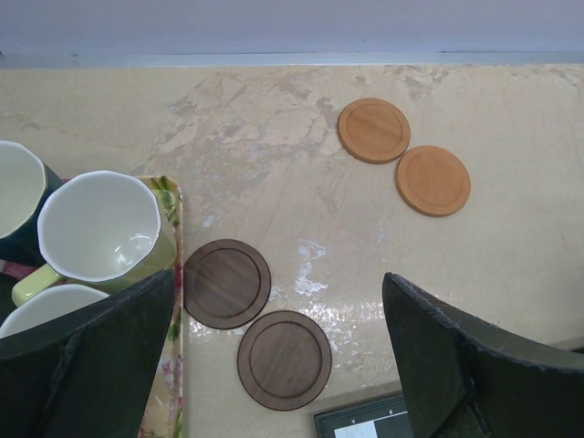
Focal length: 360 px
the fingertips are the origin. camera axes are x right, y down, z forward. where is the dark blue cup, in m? -0.194, -0.054, 0.116
